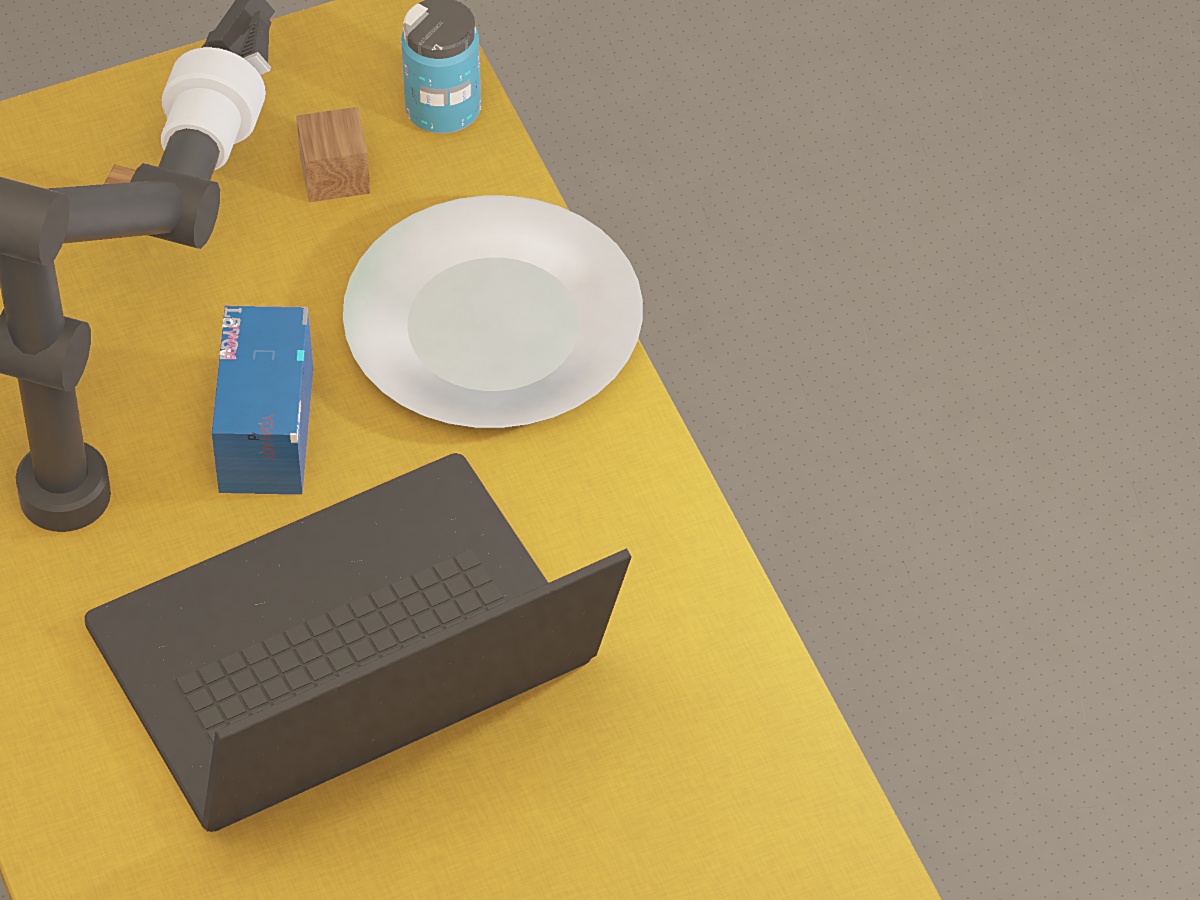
How far back from the lens is the plate at column 492, row 311?
1. 1.7 metres
2. 3.7 metres
3. 8.1 metres
Answer:
2.
depth from camera for the jar at column 441, row 66
1. 1.0 metres
2. 1.9 metres
3. 3.8 metres
4. 0.5 metres
Answer:
3.
Give the depth of the box at column 263, row 400 relative to the camera.
1. 1.9 metres
2. 3.6 metres
Answer:
2.
